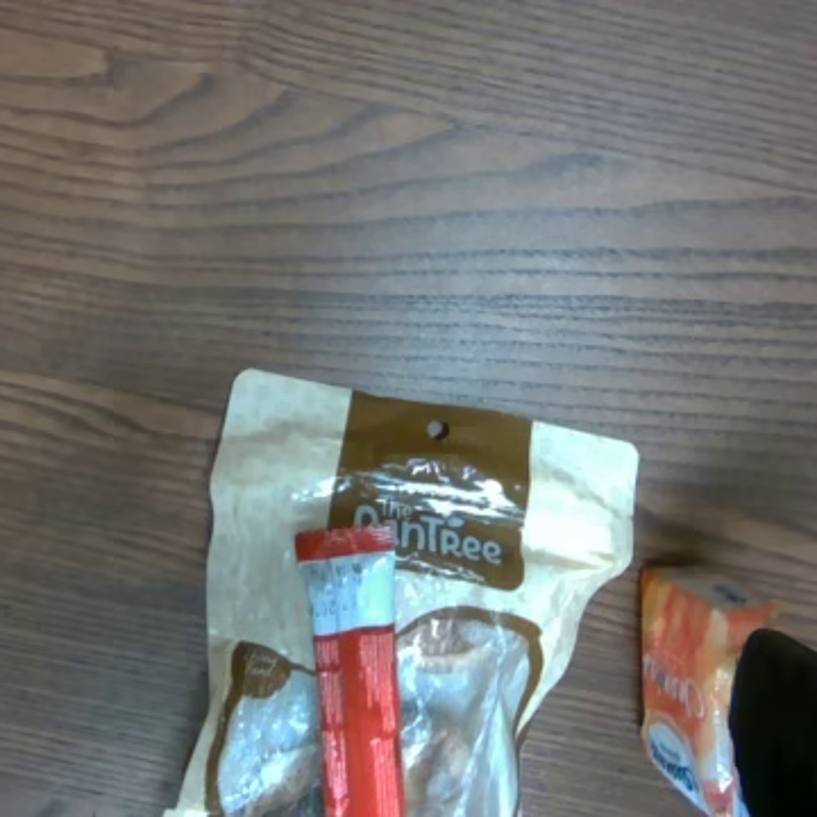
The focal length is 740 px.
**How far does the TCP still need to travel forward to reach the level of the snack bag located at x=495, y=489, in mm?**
155 mm

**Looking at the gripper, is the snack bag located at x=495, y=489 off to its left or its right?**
Right

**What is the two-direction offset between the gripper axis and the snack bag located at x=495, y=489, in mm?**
Right by 58 mm; down by 70 mm

